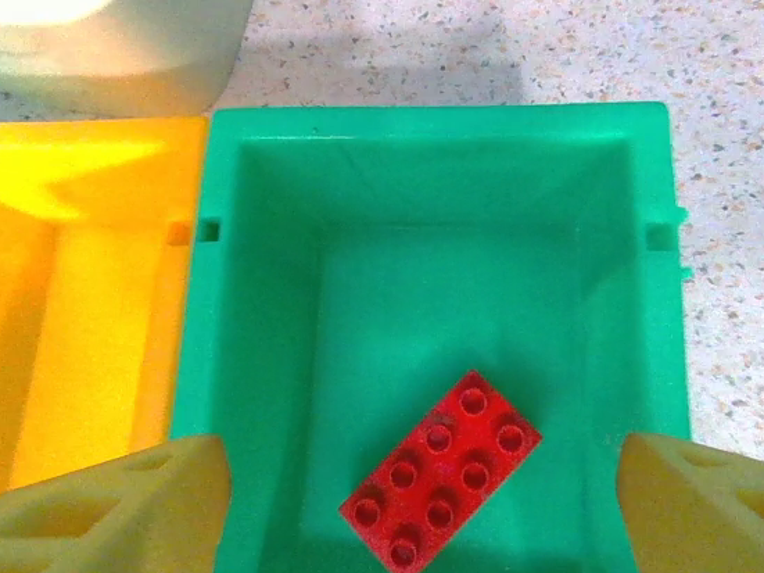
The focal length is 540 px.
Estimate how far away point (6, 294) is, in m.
0.221
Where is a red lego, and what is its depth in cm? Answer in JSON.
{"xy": [472, 441], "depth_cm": 17.4}
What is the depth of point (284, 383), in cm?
17.7
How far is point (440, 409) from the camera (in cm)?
17.8
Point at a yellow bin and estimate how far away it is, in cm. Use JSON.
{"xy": [83, 206], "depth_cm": 20.1}
